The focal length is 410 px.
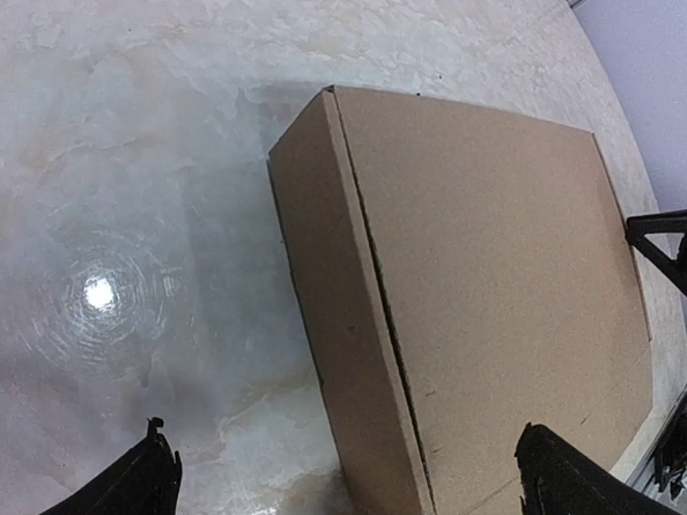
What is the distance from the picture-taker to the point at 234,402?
0.550 feet

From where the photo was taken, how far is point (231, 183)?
19.1 cm

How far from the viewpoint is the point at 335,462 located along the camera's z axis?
7.17 inches

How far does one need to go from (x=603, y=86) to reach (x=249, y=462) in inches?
26.88

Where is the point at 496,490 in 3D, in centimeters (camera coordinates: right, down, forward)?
(6.6, 10.1, 14.9)

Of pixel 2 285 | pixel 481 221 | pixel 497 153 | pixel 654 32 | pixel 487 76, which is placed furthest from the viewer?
pixel 654 32

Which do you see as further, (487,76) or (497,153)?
(487,76)

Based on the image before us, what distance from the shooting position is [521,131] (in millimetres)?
221

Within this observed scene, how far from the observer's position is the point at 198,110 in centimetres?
19.0

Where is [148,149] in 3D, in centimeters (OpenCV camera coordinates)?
(-9.2, -5.1, 17.4)

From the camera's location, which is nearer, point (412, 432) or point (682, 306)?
point (412, 432)

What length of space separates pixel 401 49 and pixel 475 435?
0.264m

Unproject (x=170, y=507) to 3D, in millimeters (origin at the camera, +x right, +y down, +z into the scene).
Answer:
(-46, 66, 88)

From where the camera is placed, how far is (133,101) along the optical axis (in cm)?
17.4

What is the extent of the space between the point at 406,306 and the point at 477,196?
7.0 centimetres

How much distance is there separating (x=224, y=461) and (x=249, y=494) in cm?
2.0

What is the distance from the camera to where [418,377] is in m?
0.144

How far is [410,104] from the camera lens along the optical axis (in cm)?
17.7

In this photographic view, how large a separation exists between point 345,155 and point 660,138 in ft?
2.310

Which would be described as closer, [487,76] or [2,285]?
[2,285]

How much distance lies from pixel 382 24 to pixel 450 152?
161mm

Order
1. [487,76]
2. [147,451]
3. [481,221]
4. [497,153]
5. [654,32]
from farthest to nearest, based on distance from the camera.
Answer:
1. [654,32]
2. [487,76]
3. [497,153]
4. [481,221]
5. [147,451]

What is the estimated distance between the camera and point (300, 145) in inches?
6.82
